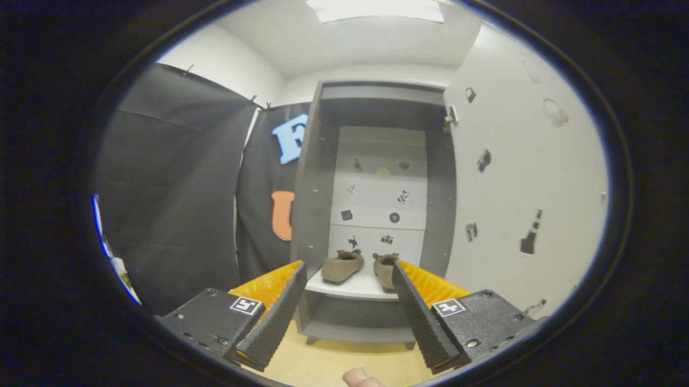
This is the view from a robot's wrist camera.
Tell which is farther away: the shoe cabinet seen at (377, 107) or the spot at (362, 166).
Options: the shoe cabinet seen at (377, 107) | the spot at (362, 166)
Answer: the spot at (362, 166)
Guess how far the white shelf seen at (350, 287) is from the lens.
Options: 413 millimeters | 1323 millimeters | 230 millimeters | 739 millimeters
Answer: 413 millimeters
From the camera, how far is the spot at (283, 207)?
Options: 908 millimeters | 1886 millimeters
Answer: 908 millimeters
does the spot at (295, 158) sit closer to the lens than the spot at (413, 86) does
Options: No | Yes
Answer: No
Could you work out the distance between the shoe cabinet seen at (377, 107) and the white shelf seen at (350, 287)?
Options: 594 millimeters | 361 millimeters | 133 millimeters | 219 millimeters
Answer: 594 millimeters
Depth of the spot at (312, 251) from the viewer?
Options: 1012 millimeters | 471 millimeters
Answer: 471 millimeters
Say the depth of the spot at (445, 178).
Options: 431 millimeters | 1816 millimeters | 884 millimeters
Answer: 431 millimeters
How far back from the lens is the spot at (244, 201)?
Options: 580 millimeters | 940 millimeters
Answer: 940 millimeters
